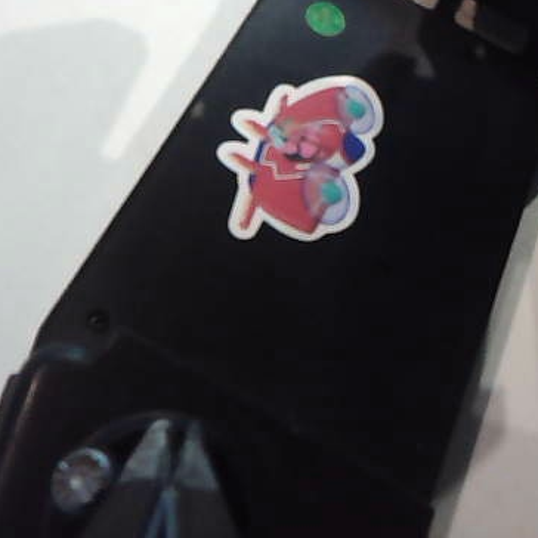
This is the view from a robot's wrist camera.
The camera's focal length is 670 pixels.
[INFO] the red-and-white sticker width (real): 0.04 metres
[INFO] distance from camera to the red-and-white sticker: 0.15 metres
